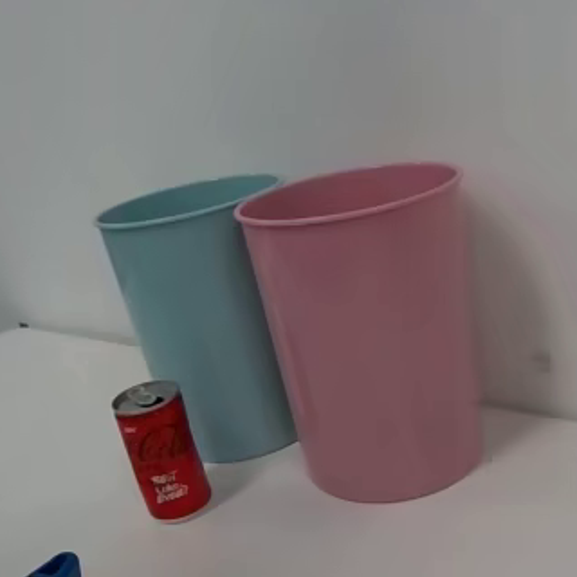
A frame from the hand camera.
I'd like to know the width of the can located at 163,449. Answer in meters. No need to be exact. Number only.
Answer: 0.05
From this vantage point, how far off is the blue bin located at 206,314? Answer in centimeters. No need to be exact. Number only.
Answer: 57
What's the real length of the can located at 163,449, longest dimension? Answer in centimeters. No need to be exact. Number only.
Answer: 11
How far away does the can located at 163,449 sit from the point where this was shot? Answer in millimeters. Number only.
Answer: 532
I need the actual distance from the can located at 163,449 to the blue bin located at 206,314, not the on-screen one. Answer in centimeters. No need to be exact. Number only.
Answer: 11
